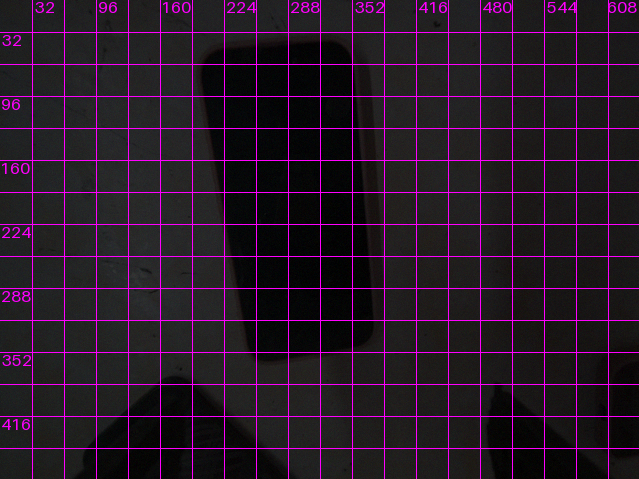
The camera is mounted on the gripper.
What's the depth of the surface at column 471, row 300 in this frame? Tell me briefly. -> 7.2 in from the camera.
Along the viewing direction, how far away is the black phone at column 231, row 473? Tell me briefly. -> Roughly 7.2 in from the viewpoint.
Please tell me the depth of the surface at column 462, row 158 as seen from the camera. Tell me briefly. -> Maybe 6.6 in.
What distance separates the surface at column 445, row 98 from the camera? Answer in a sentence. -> It's roughly 6.4 in from the lens.
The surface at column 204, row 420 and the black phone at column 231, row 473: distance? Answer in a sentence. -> It's about 1.4 in.
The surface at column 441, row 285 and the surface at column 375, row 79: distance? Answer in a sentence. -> It's about 4.4 in.
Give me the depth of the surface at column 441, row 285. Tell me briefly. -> Maybe 7.1 in.
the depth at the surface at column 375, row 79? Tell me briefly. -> Roughly 6.2 in.
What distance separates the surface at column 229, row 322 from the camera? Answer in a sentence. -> The camera is 7.0 in from the surface at column 229, row 322.
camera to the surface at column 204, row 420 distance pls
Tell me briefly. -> 7.0 in or so.
